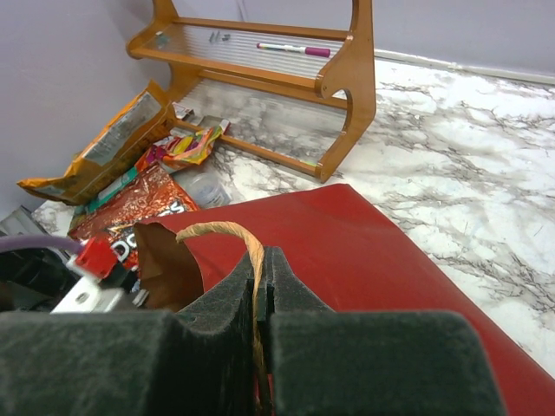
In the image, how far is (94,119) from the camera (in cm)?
78.5

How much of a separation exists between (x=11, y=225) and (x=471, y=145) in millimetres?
898

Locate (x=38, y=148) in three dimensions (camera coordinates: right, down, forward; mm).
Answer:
(-517, -131, 726)

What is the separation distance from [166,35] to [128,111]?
26.9cm

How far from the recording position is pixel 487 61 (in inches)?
25.30

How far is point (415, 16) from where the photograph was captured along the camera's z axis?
66.6 centimetres

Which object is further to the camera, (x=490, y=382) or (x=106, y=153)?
(x=106, y=153)

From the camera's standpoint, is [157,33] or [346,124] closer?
[346,124]

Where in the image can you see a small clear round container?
[196,185]

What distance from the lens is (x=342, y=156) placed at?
577 mm

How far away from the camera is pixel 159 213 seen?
0.530 m

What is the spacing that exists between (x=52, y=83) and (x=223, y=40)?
0.372 meters

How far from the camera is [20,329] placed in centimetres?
3.4

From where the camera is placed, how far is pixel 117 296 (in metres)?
0.181

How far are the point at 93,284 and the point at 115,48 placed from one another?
742mm

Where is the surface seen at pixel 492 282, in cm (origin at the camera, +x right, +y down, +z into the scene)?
(25.7, 8.8, 40.6)

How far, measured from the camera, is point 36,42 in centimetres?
64.9
